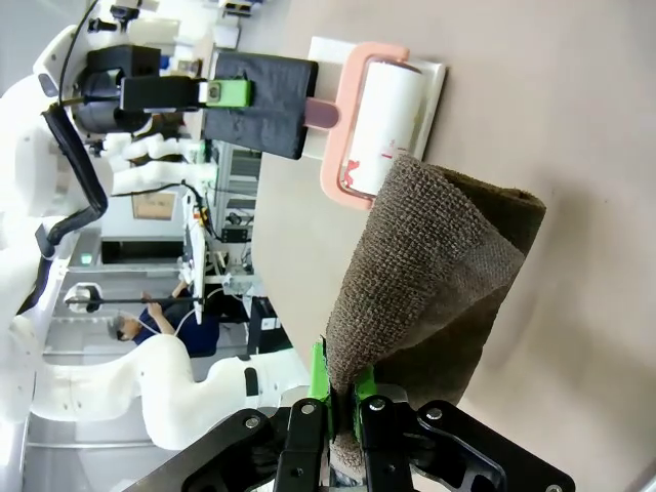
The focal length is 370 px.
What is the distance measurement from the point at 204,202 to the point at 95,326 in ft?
9.029

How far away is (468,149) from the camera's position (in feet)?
0.852

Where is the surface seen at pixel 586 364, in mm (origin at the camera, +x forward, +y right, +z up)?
(174, 150, -64)

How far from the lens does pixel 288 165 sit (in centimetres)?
59.4

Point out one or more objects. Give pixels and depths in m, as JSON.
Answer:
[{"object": "cloth", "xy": [431, 297], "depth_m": 0.117}, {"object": "roller", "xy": [384, 117], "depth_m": 0.269}]

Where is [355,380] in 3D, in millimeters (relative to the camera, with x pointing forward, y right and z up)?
(116, 9, -41)

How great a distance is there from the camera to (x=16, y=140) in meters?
0.273

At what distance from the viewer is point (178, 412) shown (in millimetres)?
557

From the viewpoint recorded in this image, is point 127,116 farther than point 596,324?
Yes

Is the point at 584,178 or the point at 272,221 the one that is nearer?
the point at 584,178

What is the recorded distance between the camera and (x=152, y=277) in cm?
480.2

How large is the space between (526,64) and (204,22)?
5553 millimetres

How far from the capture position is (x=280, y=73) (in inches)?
11.14

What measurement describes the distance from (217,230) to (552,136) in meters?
1.991

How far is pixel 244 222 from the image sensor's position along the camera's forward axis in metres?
2.127

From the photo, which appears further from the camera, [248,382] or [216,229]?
[216,229]

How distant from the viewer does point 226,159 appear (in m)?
1.885

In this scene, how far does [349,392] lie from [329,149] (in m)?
0.229
